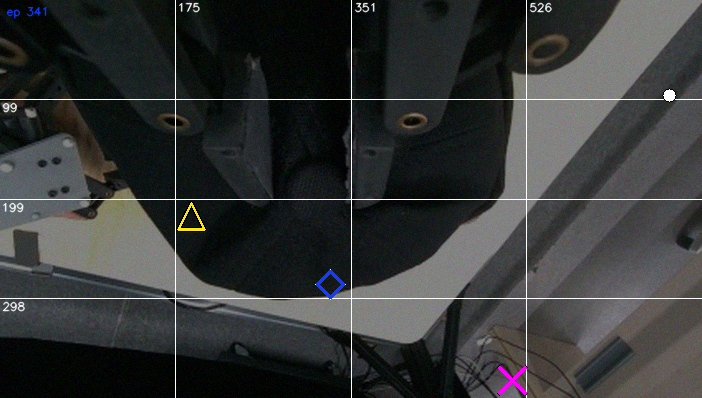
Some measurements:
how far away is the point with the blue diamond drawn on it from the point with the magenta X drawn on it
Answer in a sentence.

Taking depth into account, the point with the magenta X drawn on it and the point with the blue diamond drawn on it are 171.4 centimeters apart.

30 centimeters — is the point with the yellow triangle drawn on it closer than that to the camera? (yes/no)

Yes.

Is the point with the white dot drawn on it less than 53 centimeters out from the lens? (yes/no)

No.

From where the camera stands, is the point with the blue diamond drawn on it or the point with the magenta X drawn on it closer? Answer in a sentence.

The nearer to the camera, of the point with the blue diamond drawn on it and the point with the magenta X drawn on it, is the point with the blue diamond drawn on it.

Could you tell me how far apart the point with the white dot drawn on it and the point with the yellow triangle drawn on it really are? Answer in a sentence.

Between the point with the white dot drawn on it and the point with the yellow triangle drawn on it, the distance is 152.4 centimeters.

